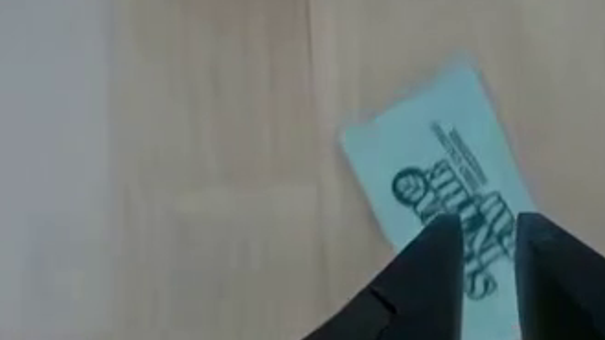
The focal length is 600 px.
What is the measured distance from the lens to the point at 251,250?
0.138 metres

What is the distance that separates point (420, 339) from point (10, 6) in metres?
0.130

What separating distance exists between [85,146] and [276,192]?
1.76 inches

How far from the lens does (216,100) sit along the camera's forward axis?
0.462 ft

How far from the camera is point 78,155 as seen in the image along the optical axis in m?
0.145

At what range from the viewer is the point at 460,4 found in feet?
0.435

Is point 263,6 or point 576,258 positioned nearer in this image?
point 576,258

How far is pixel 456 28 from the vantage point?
0.435 feet

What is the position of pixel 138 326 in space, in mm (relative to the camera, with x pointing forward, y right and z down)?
(142, -35, 34)

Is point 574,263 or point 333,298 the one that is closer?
point 574,263

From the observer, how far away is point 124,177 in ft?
0.471

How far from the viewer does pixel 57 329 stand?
0.145m

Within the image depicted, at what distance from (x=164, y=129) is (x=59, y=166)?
25mm

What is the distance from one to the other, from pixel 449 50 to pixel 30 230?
103mm

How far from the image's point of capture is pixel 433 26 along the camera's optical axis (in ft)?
0.438

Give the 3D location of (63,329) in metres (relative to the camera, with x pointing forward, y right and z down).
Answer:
(0.144, -0.051, 0.035)

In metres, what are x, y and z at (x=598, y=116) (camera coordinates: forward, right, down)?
(0.127, 0.068, -0.012)

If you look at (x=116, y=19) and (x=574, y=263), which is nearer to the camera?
(x=574, y=263)

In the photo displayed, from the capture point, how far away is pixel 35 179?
14.7 centimetres

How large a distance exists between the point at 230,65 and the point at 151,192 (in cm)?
3.4

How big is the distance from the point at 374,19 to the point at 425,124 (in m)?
0.027
